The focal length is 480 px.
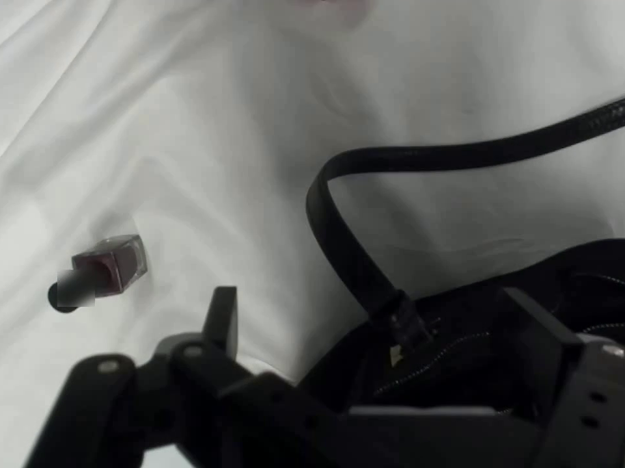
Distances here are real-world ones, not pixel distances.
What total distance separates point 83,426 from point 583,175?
29.6 centimetres

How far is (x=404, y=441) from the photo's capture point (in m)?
0.09

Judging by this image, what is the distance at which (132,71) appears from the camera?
0.28m

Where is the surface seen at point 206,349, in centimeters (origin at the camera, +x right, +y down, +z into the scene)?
(-2.6, 2.8, 11.4)

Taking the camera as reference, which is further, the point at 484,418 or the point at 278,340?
the point at 278,340

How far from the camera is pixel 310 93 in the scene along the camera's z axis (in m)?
0.28

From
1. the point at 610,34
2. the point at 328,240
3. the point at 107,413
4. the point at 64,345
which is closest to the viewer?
the point at 107,413

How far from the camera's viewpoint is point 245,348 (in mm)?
320

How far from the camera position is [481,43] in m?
0.28

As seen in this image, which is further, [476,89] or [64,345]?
[64,345]

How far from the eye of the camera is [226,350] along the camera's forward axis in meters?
0.13

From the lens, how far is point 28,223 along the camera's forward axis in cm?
30.2

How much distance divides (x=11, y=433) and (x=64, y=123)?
0.770ft

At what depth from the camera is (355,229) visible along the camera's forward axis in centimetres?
30.2

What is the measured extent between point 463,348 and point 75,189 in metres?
0.25

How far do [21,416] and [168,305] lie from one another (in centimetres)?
14.6

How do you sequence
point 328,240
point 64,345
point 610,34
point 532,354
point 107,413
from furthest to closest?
point 64,345
point 610,34
point 328,240
point 532,354
point 107,413

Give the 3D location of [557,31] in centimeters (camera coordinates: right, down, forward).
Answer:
(13.3, -11.1, 27.3)

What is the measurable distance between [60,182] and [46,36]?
3.44 inches

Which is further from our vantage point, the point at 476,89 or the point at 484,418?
the point at 476,89

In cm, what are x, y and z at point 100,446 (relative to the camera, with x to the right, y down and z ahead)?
(-3.7, 3.8, 8.1)

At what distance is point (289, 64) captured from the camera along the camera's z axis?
278 mm

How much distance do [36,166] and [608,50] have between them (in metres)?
0.34
